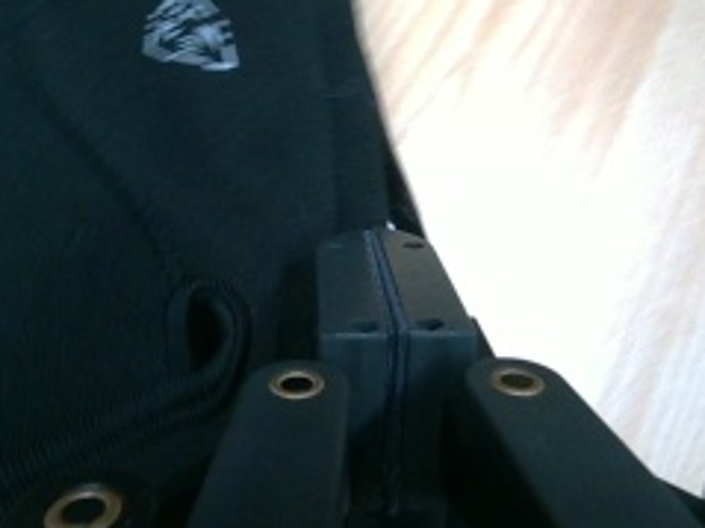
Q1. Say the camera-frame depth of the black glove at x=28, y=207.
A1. Estimated at 4.0 in.

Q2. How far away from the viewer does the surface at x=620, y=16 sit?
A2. 6.2 in or so.

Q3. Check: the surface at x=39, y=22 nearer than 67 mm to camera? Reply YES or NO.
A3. NO

